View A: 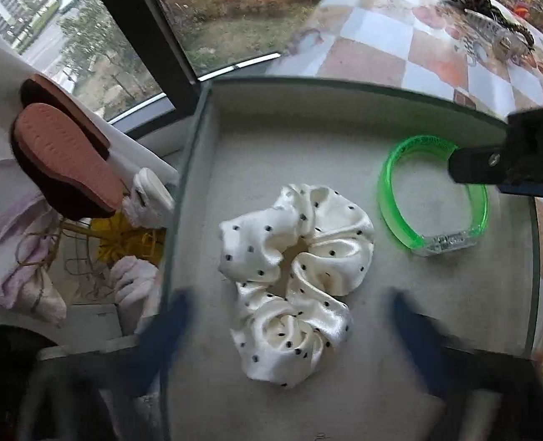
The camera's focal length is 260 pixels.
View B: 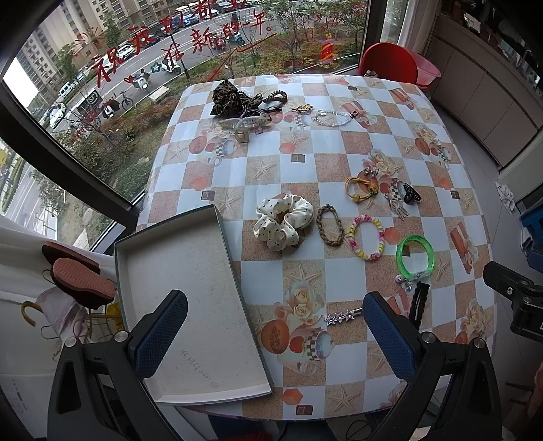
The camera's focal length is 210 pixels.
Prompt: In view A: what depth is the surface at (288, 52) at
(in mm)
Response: 188 millimeters.

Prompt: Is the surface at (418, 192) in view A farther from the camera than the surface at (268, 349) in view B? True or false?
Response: False.

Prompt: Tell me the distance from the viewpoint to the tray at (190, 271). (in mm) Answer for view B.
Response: 310 millimeters.

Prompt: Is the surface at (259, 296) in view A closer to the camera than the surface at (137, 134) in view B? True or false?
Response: True.

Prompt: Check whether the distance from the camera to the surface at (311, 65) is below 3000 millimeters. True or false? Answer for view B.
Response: True.

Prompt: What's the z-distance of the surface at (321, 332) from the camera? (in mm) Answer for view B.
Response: 273 millimeters.

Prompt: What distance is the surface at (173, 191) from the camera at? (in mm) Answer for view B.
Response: 364 millimeters.

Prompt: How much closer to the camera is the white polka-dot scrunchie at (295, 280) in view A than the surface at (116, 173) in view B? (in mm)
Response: 1206 millimeters.

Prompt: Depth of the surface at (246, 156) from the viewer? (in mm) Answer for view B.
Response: 379 millimeters.

